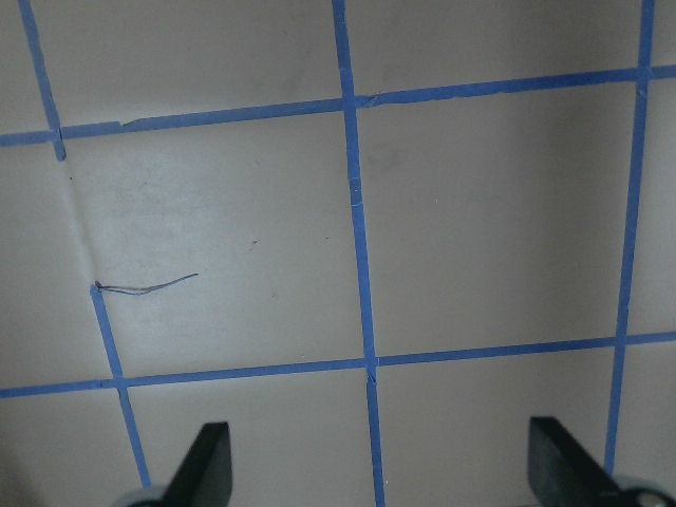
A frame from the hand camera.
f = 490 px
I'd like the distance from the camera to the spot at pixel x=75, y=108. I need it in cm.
About 40.2 cm
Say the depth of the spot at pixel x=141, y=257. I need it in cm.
About 44.1 cm
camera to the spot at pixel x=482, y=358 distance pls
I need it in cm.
About 47.4 cm
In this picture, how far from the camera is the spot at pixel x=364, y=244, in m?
About 0.439 m
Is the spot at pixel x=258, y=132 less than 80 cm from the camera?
Yes
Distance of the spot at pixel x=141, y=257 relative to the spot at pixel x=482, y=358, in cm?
About 33.4 cm
